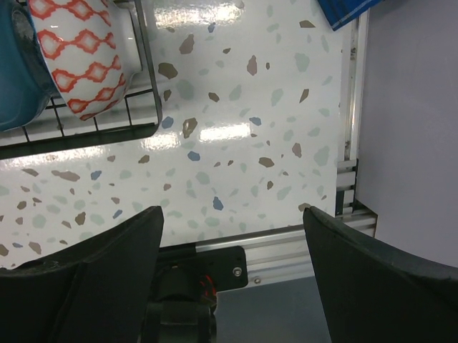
**Question:** Robot, how far are your fingertips from the bowl located at <86, 37>?
A. 15cm
B. 2cm
C. 8cm
D. 4cm
**Answer:** A. 15cm

